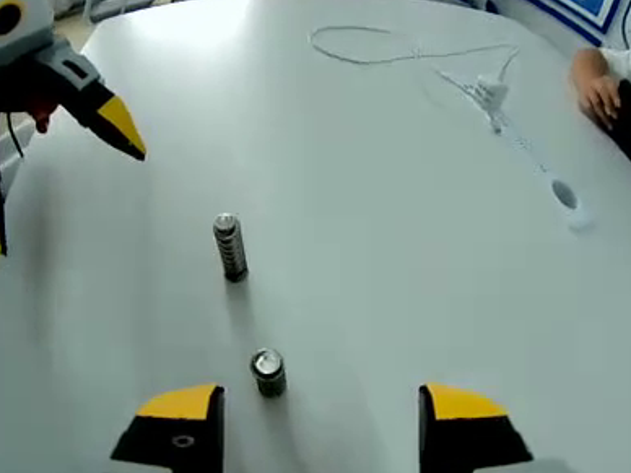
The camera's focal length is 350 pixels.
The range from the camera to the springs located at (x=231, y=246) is 194 mm.
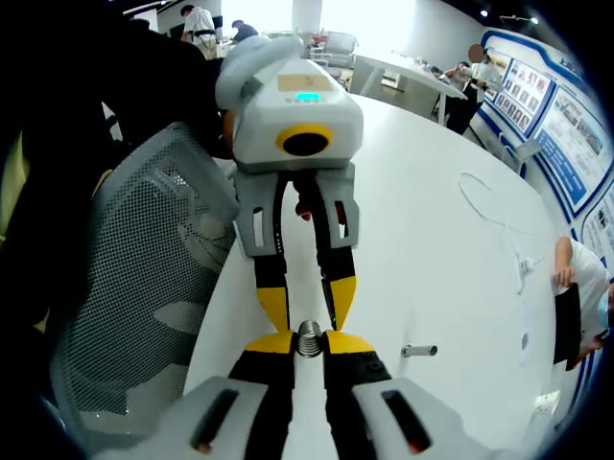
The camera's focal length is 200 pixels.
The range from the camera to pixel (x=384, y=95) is 2340 mm.
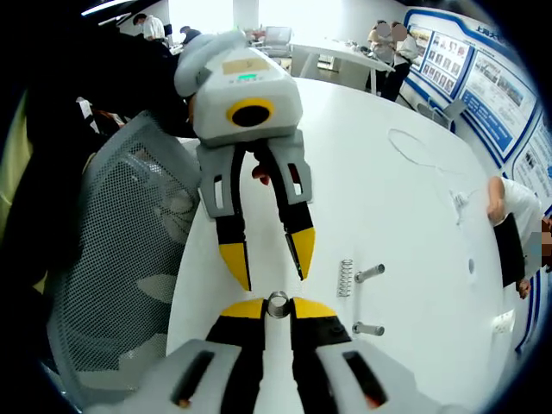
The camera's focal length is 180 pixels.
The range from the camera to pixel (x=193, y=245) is 242 mm.
